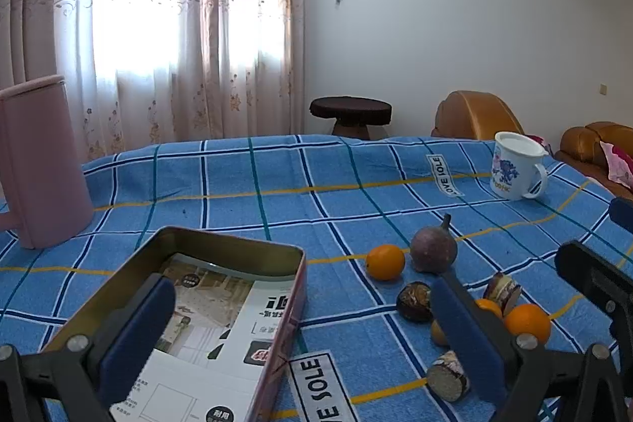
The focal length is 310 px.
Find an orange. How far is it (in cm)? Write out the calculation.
Pixel: (384, 261)
Edge pixels: (384, 244), (384, 281)
Span in pixels = 281 - 244 = 37 px
Real span ≈ 3.5 cm
Depth = focal length * real span / span in pixels = 310 * 3.5 / 37 = 29.3 cm
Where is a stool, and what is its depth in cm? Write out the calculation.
Pixel: (350, 113)
Edge pixels: (310, 113), (389, 122)
Span in pixels = sqrt((389 - 310)^2 + (122 - 113)^2) = 80 px
Real span ≈ 57.4 cm
Depth = focal length * real span / span in pixels = 310 * 57.4 / 80 = 222.4 cm
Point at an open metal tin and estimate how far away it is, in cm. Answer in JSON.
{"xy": [189, 343], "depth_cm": 21.1}
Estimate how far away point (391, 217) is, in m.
0.39
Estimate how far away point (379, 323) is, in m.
0.24
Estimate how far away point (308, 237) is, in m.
0.35
